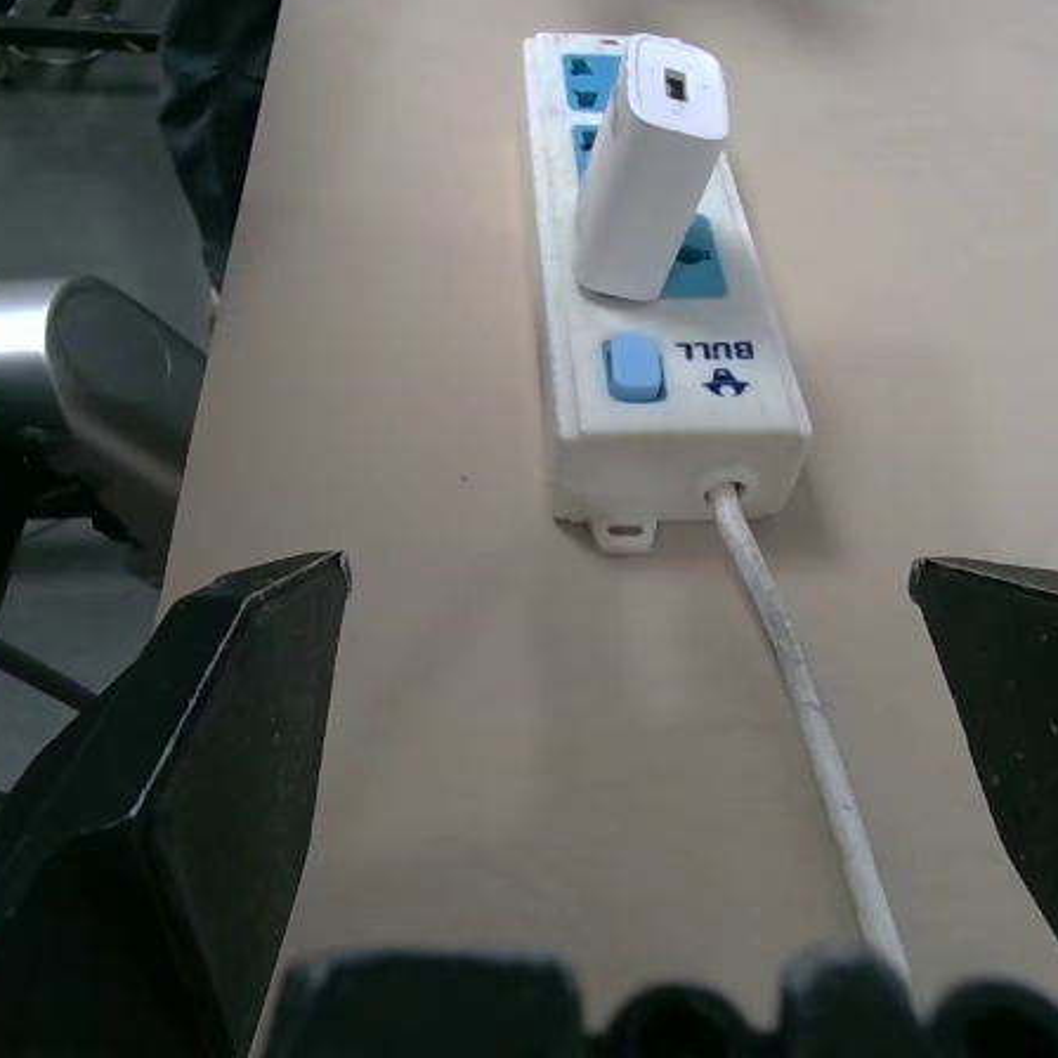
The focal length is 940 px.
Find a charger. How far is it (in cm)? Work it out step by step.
Location: (650, 168)
Endpoints: (612, 296), (688, 45)
Apparent size = √((688 − 612)² + (296 − 45)²) = 262 px
Real size ≈ 5.7 cm
Distance from the camera = focal length × real size / apparent size = 940 × 5.7 / 262 = 20.5 cm
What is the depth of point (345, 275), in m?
0.274
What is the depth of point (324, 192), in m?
0.297
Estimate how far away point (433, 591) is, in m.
0.211
